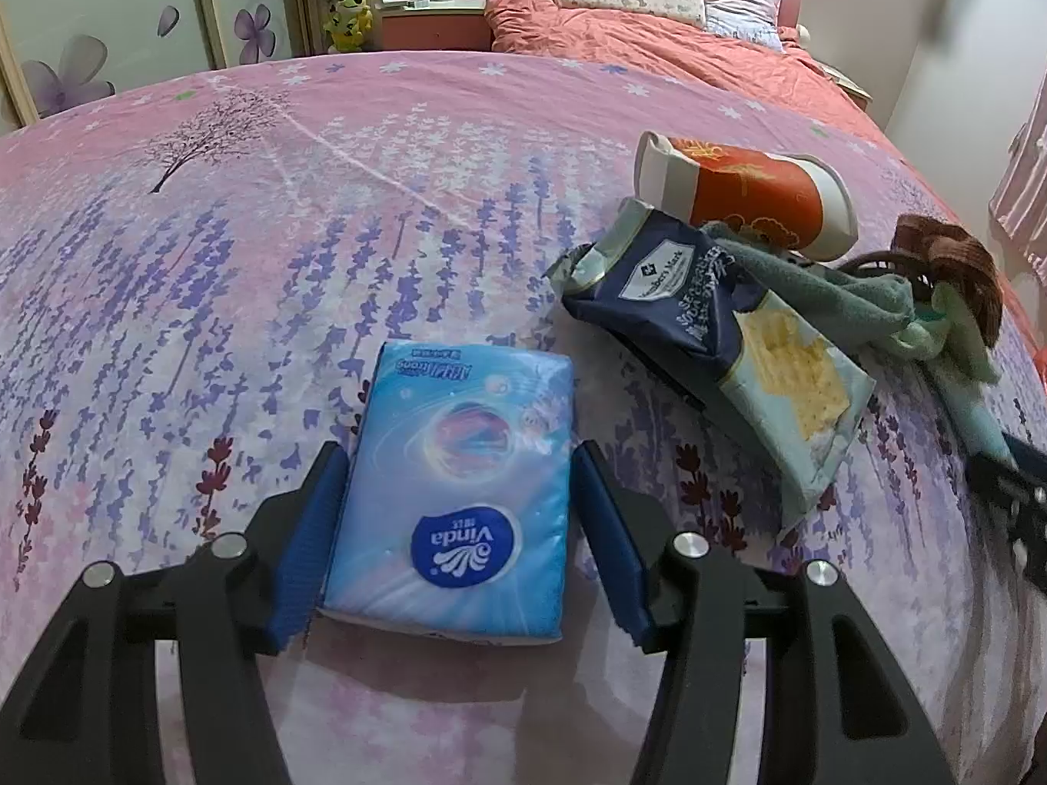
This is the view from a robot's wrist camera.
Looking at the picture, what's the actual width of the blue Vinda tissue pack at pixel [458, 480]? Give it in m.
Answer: 0.049 m
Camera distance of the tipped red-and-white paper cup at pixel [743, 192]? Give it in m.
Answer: 0.145 m
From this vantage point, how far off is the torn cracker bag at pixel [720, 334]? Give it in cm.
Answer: 10.8 cm
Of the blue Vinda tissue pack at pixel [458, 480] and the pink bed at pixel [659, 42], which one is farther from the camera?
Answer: the pink bed
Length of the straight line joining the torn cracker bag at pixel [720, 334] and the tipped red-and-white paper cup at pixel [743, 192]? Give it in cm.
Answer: 7.5 cm
